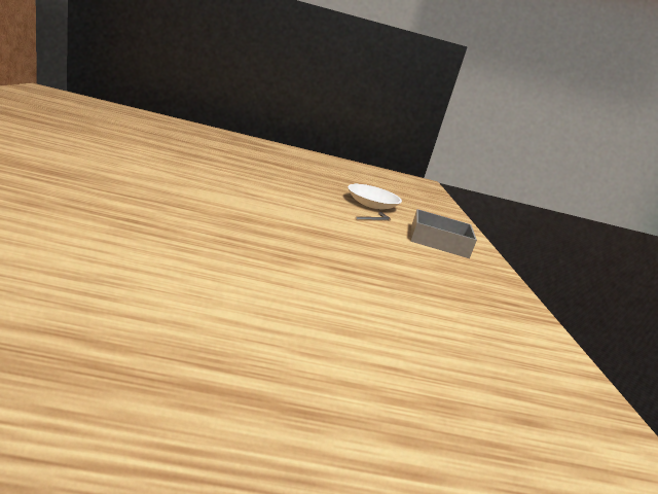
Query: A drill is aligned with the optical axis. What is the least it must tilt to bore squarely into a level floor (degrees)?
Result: 68
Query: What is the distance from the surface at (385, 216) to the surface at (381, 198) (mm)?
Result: 78
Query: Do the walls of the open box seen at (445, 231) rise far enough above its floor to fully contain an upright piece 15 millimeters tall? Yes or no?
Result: yes
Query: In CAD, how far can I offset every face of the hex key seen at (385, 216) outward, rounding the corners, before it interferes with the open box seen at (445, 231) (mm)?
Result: 29
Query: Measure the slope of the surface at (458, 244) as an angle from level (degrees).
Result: 90
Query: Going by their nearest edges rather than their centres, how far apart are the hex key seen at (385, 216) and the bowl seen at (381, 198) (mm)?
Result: 8
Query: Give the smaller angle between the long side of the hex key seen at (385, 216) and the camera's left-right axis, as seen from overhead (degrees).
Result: 32
